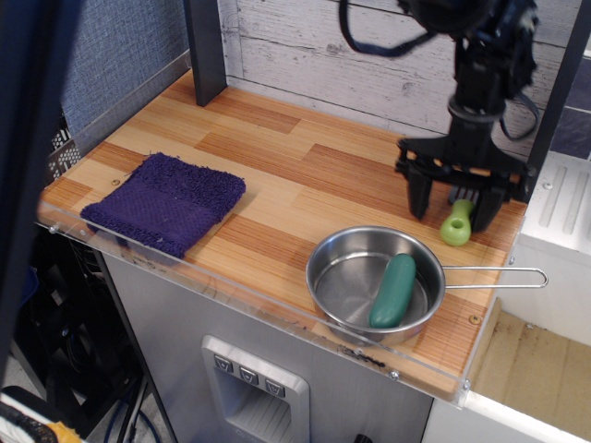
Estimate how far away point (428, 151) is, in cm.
43.6
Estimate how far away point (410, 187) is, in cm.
45.8
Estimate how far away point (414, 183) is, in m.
0.453
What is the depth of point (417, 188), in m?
0.455
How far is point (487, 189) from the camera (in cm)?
43.0
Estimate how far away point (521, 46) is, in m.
0.352
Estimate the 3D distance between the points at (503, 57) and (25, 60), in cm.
32.8
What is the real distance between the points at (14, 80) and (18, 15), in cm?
1.6
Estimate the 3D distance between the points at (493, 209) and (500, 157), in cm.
4.1
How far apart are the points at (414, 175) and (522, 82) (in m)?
0.105
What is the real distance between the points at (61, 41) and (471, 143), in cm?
33.0
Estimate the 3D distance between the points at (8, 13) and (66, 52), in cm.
1.7
